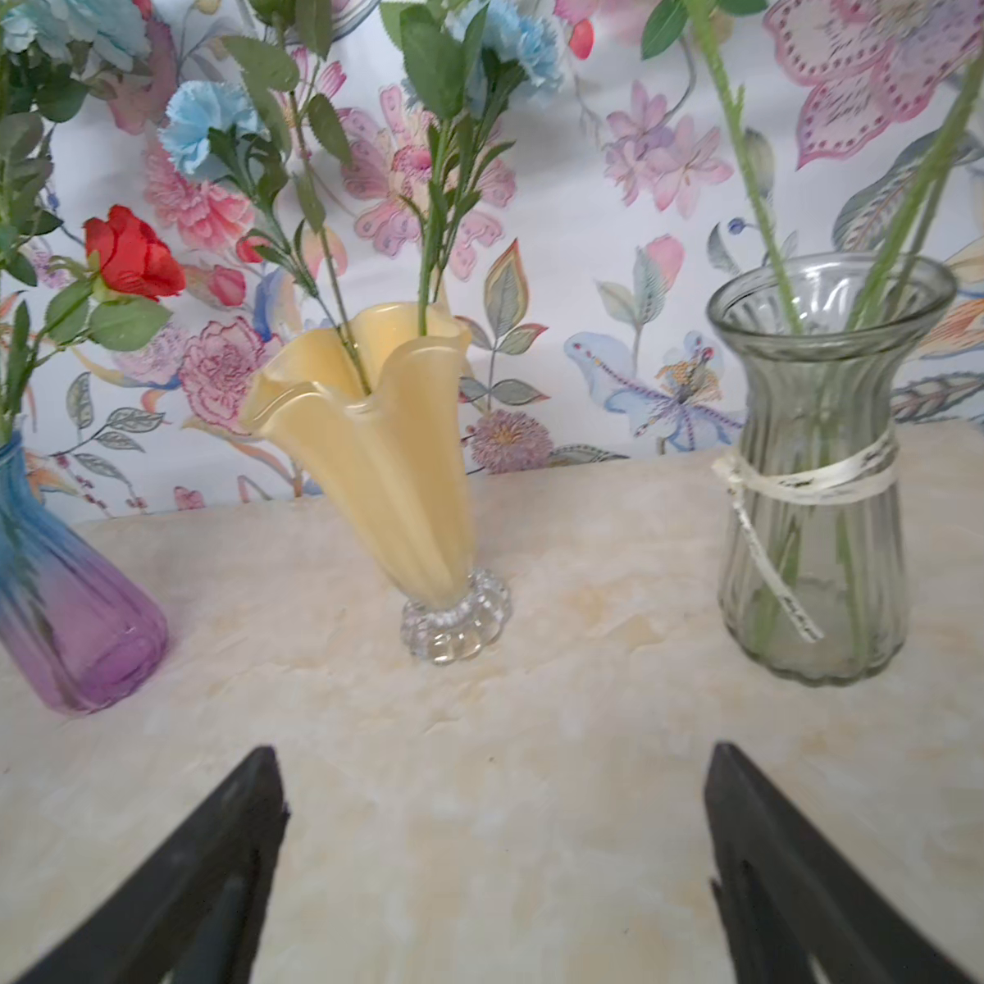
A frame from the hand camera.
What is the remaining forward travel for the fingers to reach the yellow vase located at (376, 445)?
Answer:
The yellow vase located at (376, 445) lies ahead of the gripper tips, along the gripper axis, by 213 mm.
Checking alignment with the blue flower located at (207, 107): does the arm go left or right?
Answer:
With respect to the fingers, the blue flower located at (207, 107) is located on the left.
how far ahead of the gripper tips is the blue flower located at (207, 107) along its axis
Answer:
Along the tool axis, the blue flower located at (207, 107) sits beyond the tool tip by 369 mm.
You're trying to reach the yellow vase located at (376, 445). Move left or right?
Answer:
To center on the yellow vase located at (376, 445), the arm must translate left.
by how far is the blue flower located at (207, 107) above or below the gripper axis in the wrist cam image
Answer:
The end-effector-frame vertical offset from the gripper line to the blue flower located at (207, 107) comes out to 127 mm up.
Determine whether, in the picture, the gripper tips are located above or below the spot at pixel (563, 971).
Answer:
The gripper tips appear above the spot at pixel (563, 971) in the picture.
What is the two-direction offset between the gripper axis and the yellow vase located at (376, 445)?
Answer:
To line the gripper up with the yellow vase located at (376, 445) in its own frame, it should move 66 mm left and 35 mm down.
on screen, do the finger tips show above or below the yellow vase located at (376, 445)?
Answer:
The finger tips appear below the yellow vase located at (376, 445) in the frame.
